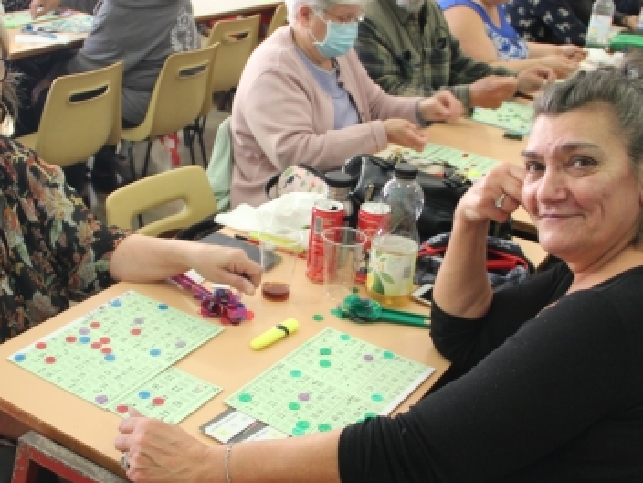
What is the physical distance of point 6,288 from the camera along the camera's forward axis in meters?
1.63

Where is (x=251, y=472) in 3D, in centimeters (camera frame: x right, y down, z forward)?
(-11, 35, 119)

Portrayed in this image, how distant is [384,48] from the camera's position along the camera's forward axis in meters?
3.27

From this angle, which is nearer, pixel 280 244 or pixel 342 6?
pixel 280 244

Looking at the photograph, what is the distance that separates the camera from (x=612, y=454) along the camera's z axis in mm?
1153

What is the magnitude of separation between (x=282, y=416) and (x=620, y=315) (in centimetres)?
57

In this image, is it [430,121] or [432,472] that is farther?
[430,121]

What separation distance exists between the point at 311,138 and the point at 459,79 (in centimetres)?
140

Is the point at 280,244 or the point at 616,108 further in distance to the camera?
the point at 280,244

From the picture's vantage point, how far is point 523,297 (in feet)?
5.22

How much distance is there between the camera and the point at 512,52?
13.5ft

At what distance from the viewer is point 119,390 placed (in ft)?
4.54

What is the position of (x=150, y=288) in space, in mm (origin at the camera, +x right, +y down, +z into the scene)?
(-381, 104, 1750)

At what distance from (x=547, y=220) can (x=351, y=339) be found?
481 millimetres

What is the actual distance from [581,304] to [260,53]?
1672 mm

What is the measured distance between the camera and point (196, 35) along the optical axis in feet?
13.6

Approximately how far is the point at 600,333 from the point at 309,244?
32.3 inches

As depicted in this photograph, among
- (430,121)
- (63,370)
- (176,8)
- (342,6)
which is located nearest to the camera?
(63,370)

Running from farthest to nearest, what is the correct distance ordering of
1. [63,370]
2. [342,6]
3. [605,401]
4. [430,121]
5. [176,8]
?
1. [176,8]
2. [430,121]
3. [342,6]
4. [63,370]
5. [605,401]

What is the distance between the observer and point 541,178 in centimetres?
133

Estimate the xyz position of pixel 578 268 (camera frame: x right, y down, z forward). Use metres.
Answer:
(0.42, 0.04, 1.34)

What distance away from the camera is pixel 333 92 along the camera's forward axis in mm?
2734

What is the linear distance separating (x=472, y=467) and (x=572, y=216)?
0.43 metres
